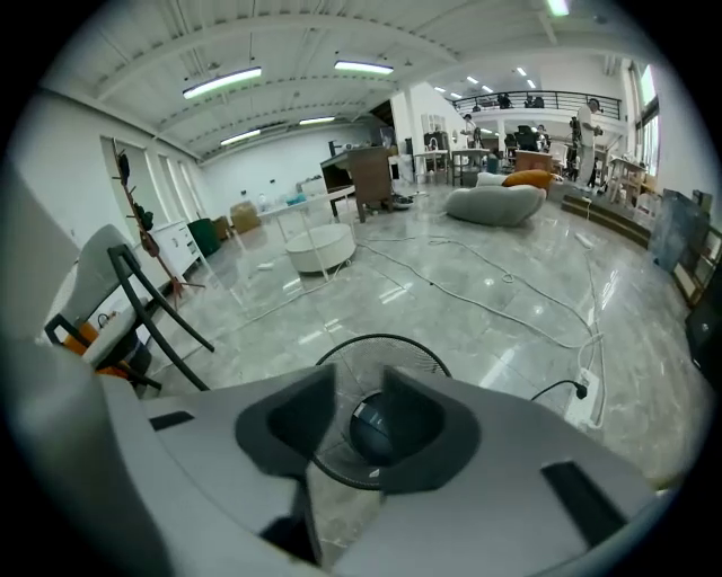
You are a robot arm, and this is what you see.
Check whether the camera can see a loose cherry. No.
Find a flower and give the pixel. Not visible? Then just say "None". None
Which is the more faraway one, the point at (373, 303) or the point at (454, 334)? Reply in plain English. Checking the point at (373, 303) against the point at (454, 334), the farther from the camera turns out to be the point at (373, 303).
